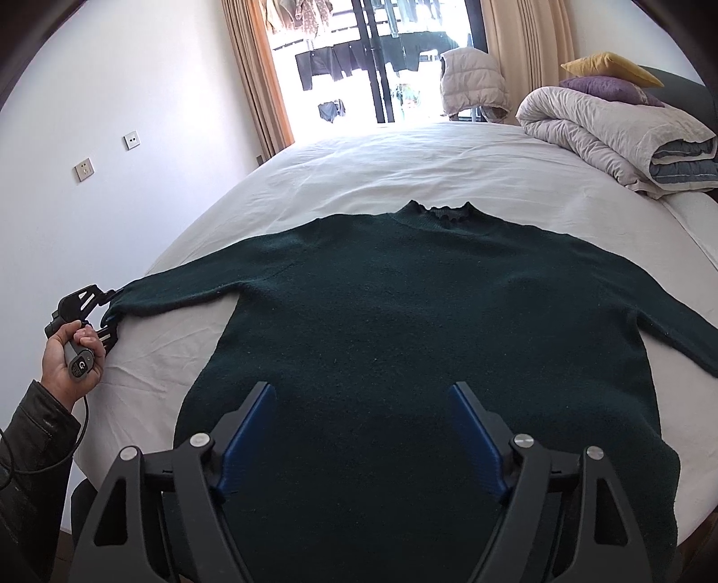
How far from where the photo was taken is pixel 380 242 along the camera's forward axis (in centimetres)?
36.4

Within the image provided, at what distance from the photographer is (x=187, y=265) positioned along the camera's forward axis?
16.15 inches

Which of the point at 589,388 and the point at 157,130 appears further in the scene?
the point at 157,130

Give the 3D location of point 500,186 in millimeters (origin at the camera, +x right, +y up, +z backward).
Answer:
(292, 262, -478)

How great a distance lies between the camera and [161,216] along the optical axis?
50.17 inches

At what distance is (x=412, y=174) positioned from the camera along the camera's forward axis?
56.8 centimetres

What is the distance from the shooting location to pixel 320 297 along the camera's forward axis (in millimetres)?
298

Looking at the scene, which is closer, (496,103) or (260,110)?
(496,103)

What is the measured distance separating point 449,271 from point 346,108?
3874 millimetres

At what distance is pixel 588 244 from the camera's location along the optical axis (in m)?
0.302

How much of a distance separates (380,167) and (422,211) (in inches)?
11.90

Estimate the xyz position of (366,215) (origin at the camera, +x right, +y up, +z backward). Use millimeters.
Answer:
(10, 152, -415)

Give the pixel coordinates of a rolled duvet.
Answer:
(615, 130)

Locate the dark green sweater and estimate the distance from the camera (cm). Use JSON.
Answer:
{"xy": [426, 323], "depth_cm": 25.4}

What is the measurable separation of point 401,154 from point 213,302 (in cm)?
66.5

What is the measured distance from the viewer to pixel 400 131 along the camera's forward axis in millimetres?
1024

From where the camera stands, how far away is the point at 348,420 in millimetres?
196

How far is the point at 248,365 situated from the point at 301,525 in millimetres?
152

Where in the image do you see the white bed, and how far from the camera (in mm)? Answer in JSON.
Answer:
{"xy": [404, 162], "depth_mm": 648}

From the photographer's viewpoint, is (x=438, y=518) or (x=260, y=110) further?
(x=260, y=110)
